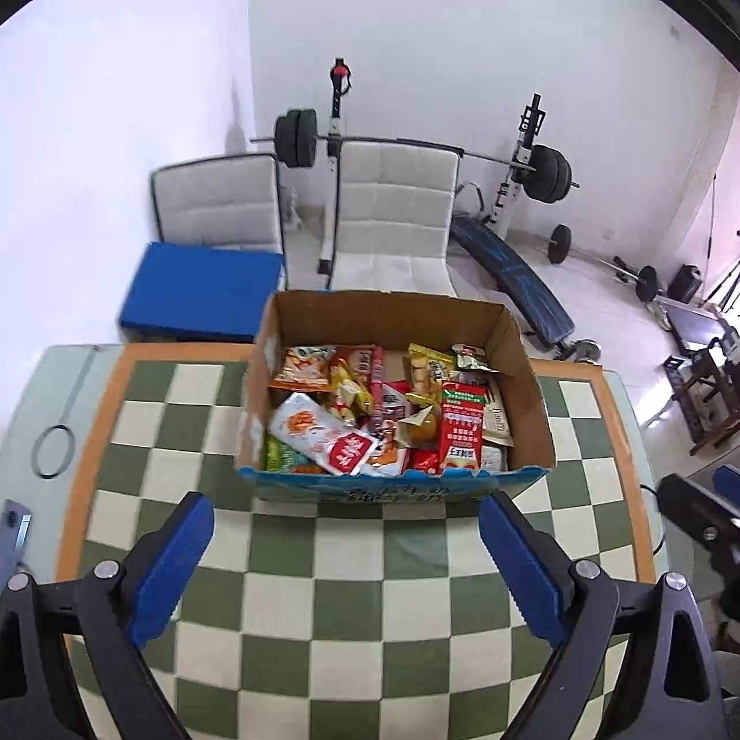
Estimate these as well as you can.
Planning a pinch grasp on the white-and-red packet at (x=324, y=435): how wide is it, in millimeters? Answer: About 62 millimeters
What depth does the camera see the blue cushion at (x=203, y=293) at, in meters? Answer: About 0.916 meters
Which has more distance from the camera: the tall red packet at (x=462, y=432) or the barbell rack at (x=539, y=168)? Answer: The barbell rack
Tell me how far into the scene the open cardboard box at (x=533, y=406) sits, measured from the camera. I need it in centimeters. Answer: About 39.1 centimeters
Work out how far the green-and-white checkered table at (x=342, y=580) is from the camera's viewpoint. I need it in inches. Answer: About 14.4 inches
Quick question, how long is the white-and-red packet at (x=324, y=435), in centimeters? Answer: About 12.9 centimeters
